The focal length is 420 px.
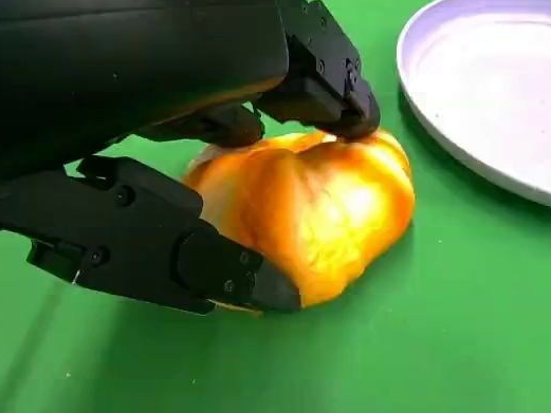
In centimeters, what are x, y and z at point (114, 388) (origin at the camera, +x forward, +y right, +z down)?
(15.6, -5.9, 6.7)

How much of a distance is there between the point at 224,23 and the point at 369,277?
130mm

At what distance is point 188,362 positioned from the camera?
6.30 inches

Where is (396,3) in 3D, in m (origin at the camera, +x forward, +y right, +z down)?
(0.315, 0.094, -0.159)

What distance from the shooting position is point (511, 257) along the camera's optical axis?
7.00 inches

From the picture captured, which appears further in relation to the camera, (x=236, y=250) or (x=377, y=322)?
(x=377, y=322)

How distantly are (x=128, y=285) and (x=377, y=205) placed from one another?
90 millimetres

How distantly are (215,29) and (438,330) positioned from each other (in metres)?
0.140

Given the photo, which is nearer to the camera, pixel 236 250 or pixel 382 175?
pixel 236 250

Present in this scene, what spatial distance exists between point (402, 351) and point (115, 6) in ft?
0.482

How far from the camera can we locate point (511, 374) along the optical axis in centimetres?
14.9

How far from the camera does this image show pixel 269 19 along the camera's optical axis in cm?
8.3

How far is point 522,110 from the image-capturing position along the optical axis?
0.232 m

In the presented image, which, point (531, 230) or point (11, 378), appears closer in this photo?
point (11, 378)

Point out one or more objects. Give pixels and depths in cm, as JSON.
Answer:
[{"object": "roll", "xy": [312, 210], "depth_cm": 13.9}]

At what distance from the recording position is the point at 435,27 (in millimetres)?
262

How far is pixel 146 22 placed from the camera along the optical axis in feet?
0.211

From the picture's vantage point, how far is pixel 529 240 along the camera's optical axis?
0.599 feet
